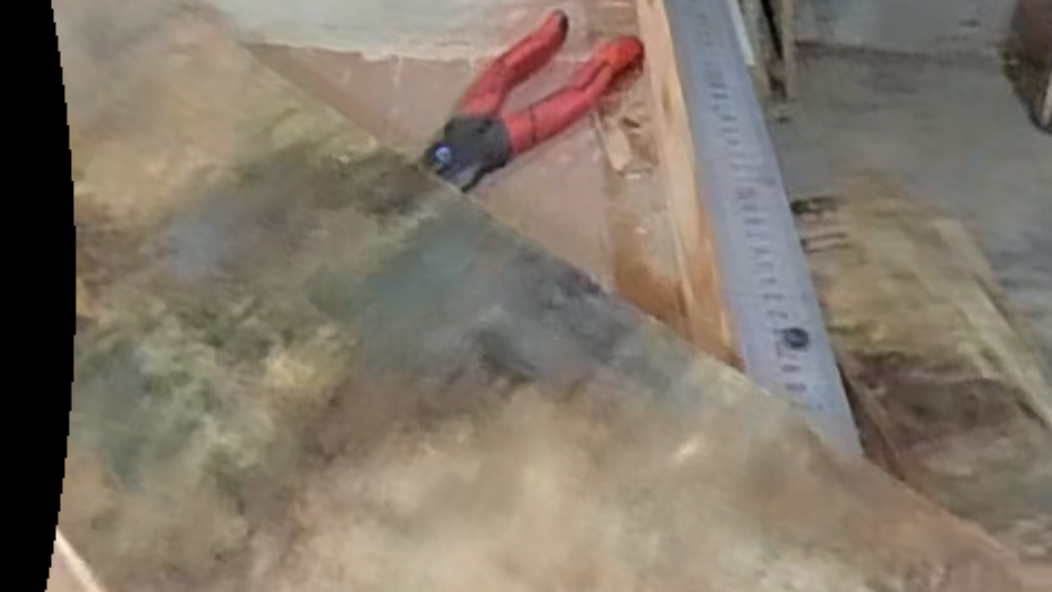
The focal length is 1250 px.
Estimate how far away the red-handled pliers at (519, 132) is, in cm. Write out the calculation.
Opposite edges: (444, 181), (633, 35)
Actual size parallel to the image plane ≈ 12.9 cm
Size in pixels = sqrt((633 - 444)^2 + (181 - 35)^2) = 239 px
Distance from the camera = focal length * actual size / size in pixels = 1250 * 12.9 / 239 = 67.5 cm
